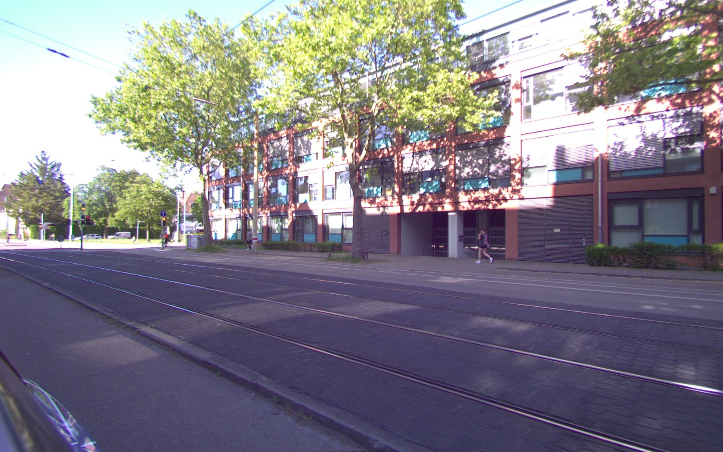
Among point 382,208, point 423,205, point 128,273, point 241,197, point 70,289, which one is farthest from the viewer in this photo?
point 241,197

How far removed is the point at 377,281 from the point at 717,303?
7.37 metres

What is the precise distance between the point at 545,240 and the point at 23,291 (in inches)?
786

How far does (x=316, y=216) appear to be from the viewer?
30102mm

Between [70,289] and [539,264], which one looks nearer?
[70,289]

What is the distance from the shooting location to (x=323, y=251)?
2698 cm

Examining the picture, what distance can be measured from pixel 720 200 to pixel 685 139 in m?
5.94

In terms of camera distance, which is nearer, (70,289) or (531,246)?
(70,289)

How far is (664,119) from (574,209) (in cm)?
482

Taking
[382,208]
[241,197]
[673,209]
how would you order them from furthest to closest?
[241,197] > [382,208] > [673,209]

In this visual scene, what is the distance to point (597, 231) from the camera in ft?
55.9

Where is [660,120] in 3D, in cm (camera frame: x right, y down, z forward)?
(1277, -426, 1576)

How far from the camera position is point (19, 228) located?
80.0m

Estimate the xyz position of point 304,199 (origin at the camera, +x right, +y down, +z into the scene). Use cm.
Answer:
(-424, -206, 3110)

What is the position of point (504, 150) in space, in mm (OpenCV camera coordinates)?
(7931, -3838, 20065)

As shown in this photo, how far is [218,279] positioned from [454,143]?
15944 mm

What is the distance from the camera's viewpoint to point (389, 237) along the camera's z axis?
24941 mm

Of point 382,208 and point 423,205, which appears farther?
point 382,208

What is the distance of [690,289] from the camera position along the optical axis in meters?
10.1

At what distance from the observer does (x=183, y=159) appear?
106 feet

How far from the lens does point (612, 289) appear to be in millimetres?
9821

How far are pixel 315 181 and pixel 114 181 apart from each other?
55.5 metres

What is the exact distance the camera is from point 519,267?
50.7ft
